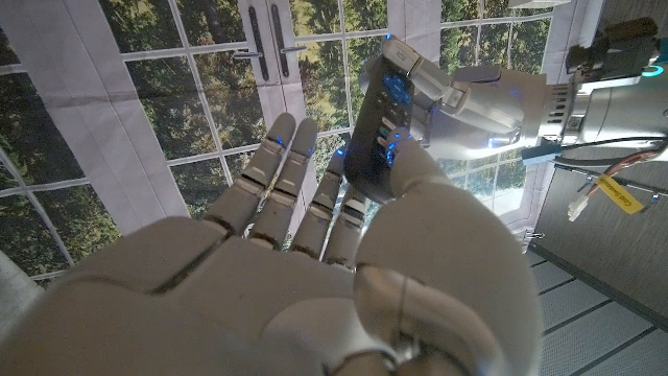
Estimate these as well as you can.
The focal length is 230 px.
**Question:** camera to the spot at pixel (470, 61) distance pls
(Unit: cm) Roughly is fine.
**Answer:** Approximately 66 cm.

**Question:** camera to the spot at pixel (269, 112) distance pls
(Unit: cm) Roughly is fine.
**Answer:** Approximately 55 cm.

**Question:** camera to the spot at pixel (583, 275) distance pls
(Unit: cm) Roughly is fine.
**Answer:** Approximately 165 cm.

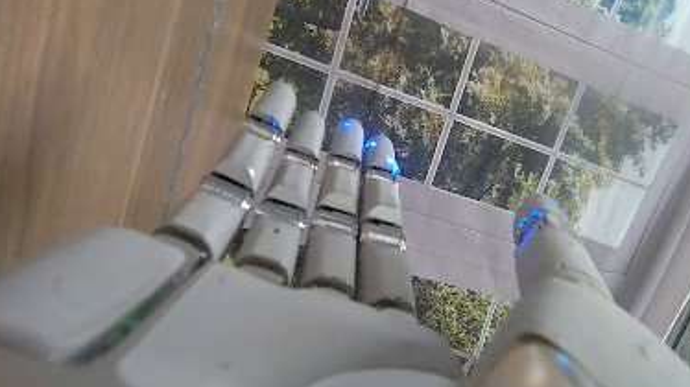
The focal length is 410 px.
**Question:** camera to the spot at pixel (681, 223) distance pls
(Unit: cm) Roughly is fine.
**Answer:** Approximately 68 cm.

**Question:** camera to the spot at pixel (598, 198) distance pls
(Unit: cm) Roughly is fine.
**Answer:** Approximately 68 cm.

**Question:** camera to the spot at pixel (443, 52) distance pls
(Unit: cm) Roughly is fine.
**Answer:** Approximately 62 cm.

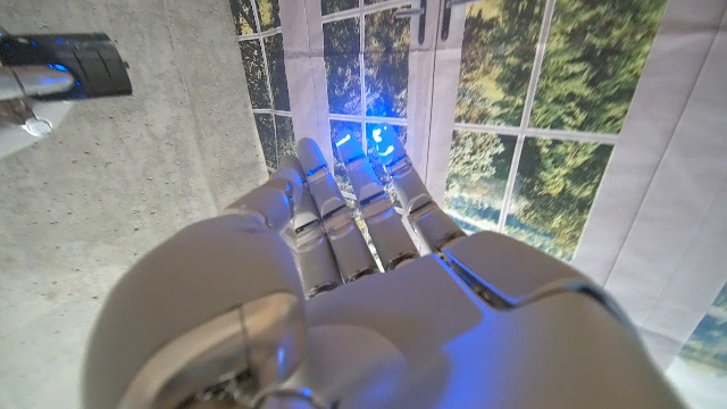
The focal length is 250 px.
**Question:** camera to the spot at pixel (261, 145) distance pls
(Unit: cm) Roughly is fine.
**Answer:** Approximately 94 cm.

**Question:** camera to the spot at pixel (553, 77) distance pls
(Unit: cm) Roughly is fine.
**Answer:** Approximately 38 cm.

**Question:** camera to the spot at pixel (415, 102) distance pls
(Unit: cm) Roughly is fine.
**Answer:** Approximately 52 cm.

